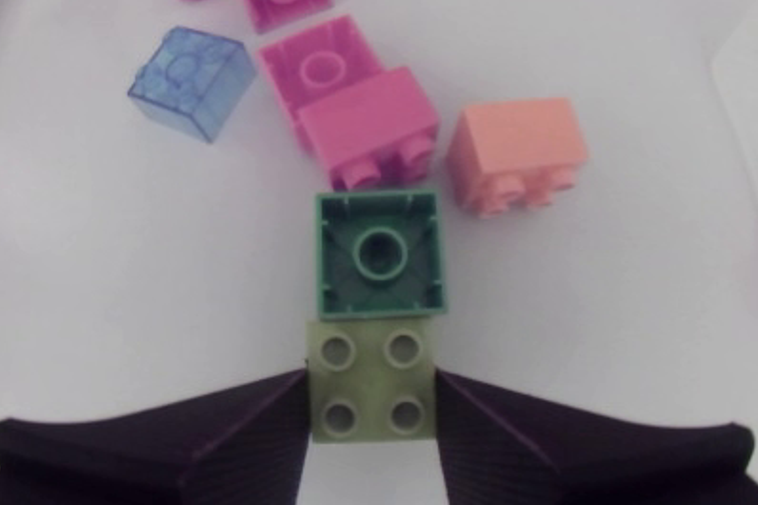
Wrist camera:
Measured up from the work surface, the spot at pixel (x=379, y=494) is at 0.0 inches.
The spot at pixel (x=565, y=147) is 1.2 inches above the work surface.
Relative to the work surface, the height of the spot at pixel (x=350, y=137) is 1.2 inches.
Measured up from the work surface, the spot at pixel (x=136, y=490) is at 3.5 inches.
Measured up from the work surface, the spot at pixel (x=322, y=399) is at 0.9 inches.
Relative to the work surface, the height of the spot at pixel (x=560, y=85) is 0.0 inches.
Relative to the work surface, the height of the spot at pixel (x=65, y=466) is 3.6 inches.
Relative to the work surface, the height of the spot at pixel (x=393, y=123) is 1.2 inches.
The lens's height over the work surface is 5.0 inches.
